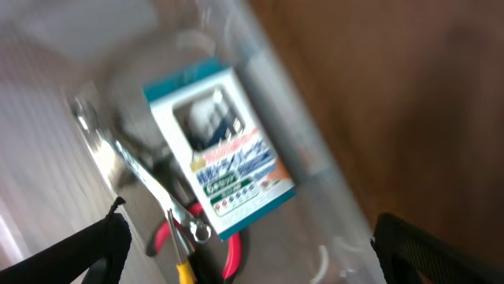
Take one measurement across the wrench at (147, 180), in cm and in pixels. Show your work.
Actual span ≈ 18.0 cm
Edge pixels: (73, 104), (206, 241)
Span in the image = √((206 - 73)² + (241 - 104)²) = 191 px
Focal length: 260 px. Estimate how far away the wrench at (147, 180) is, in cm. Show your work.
Distance = focal length · actual span / span in the image = 260 · 18.0 / 191 = 24.5 cm
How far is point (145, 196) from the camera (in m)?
0.244
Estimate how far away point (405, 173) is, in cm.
25.2
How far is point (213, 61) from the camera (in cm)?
22.7
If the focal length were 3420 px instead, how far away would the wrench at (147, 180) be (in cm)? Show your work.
Distance = focal length · actual span / span in the image = 3420 · 18.0 / 191 = 322.3 cm
